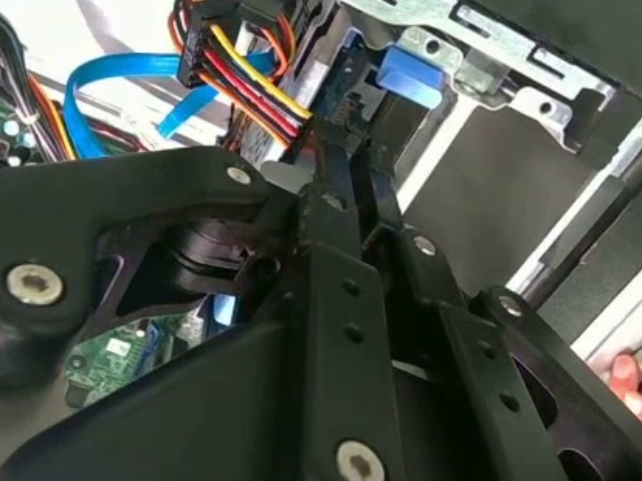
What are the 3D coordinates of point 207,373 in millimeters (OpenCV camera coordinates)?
(-14, 17, 79)

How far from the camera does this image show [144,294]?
11.0cm

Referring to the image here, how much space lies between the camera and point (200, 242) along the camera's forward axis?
11.1cm

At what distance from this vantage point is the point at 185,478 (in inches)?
2.57

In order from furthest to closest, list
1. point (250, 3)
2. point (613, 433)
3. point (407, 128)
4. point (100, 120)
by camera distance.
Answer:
point (100, 120) → point (407, 128) → point (250, 3) → point (613, 433)

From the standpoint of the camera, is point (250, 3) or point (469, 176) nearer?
point (250, 3)

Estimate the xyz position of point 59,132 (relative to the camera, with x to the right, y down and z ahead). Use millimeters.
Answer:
(-110, -45, 252)

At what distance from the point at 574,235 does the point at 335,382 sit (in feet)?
0.40

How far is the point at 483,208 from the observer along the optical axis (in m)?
0.25

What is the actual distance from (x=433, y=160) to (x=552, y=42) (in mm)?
47

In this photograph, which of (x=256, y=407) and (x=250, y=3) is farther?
(x=250, y=3)

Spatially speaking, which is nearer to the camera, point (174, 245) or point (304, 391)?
point (304, 391)

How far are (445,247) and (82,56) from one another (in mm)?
204

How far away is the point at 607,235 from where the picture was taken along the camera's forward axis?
169 millimetres

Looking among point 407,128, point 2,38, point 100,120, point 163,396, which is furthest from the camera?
point 100,120

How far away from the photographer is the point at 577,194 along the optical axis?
6.77 inches

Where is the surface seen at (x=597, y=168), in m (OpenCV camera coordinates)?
(0.072, -0.019, 0.162)

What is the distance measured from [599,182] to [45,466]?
153mm

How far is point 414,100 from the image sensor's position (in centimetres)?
15.8

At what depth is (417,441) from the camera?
3.39 inches

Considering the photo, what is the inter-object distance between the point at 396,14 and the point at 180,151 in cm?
6.4

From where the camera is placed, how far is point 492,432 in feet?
0.27

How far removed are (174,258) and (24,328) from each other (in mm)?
46
